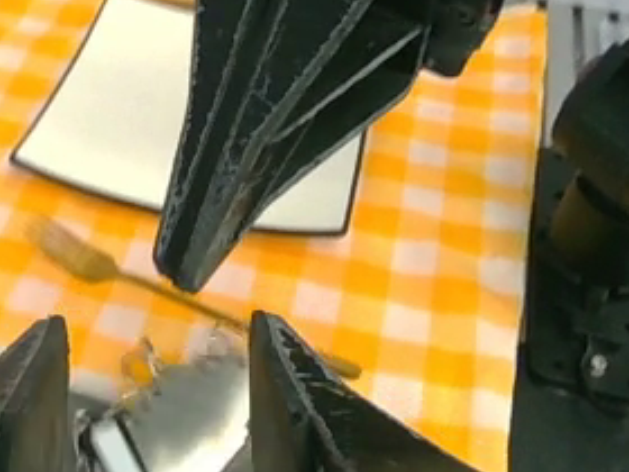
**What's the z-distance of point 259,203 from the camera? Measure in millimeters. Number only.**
209

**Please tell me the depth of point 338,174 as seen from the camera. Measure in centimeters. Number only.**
57.5

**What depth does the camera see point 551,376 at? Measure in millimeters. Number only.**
508

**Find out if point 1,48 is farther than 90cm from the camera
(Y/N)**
N

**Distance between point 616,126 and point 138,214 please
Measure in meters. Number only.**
0.273

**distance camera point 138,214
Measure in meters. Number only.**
0.543

